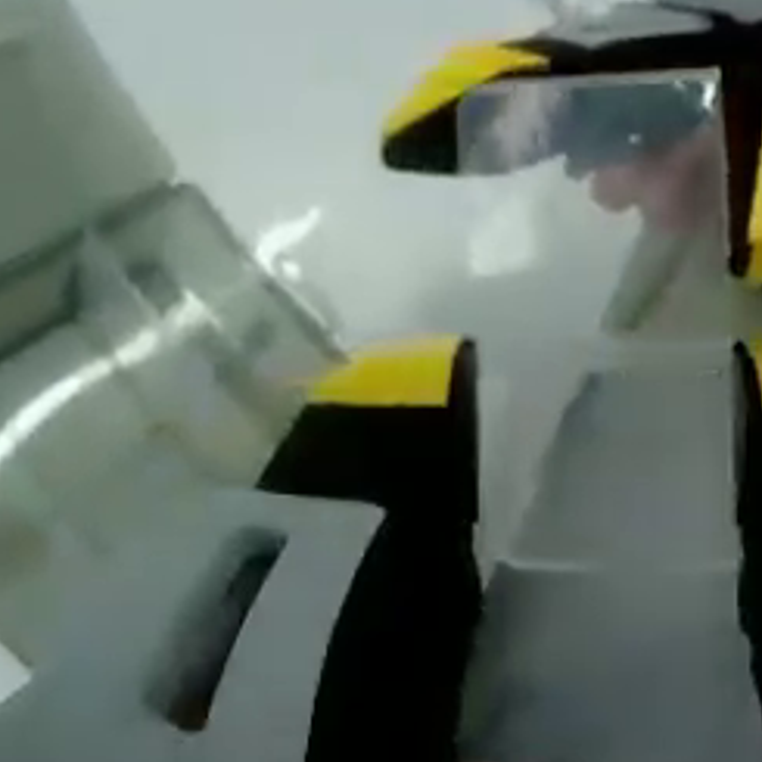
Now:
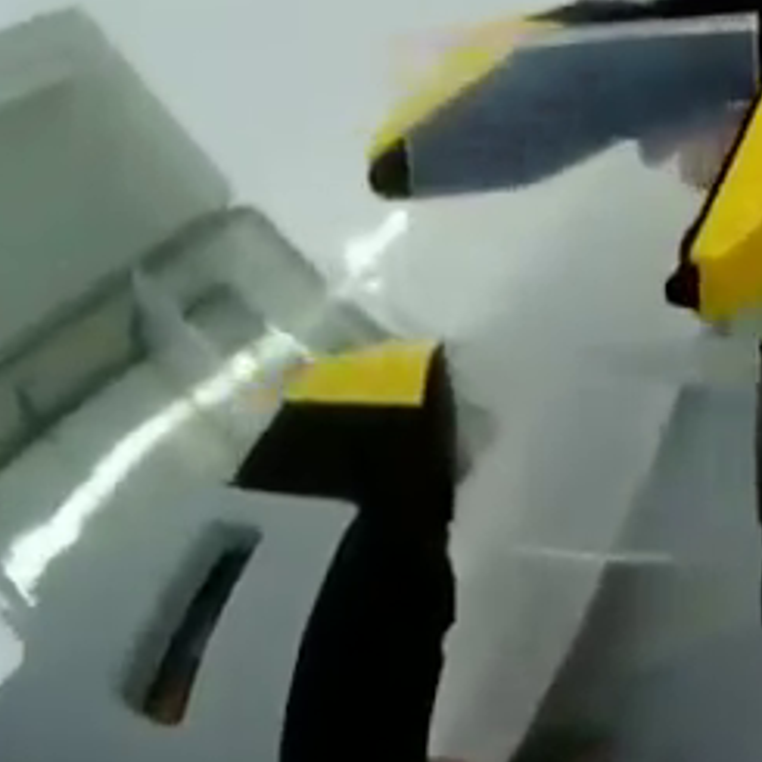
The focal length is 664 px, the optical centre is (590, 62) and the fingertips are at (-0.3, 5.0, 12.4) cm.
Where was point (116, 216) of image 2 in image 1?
[64, 178]
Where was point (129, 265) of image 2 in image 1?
[80, 228]
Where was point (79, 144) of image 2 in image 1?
[32, 102]
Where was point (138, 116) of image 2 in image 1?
[91, 83]
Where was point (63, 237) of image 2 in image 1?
[10, 190]
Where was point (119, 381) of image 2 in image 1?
[48, 336]
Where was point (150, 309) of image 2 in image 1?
[91, 273]
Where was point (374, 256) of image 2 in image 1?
[290, 245]
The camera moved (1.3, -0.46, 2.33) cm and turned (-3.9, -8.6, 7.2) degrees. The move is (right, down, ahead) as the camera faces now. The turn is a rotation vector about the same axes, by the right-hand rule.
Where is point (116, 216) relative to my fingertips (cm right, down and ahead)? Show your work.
Match in image 1: (64, 178)
Lens distortion: too large to triangulate
Depth ≈ 18.8 cm
Right of the camera ≈ -17.0 cm
Down from the camera ≈ 5.5 cm
From the fingertips = (right, down, depth) − fingertips = (-17.0, 5.5, 18.8) − (-0.3, 5.0, 12.4) = (-16.7, 0.5, 6.4) cm
Between the fingers? no
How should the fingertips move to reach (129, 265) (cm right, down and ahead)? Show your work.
Match in image 1: (80, 228)
Lens distortion: too large to triangulate
Depth ≈ 16.0 cm
Right of the camera ≈ -14.2 cm
Down from the camera ≈ 6.3 cm
From the fingertips = (right, down, depth) − fingertips = (-14.2, 6.3, 16.0) − (-0.3, 5.0, 12.4) = (-13.9, 1.3, 3.6) cm
Between the fingers? no
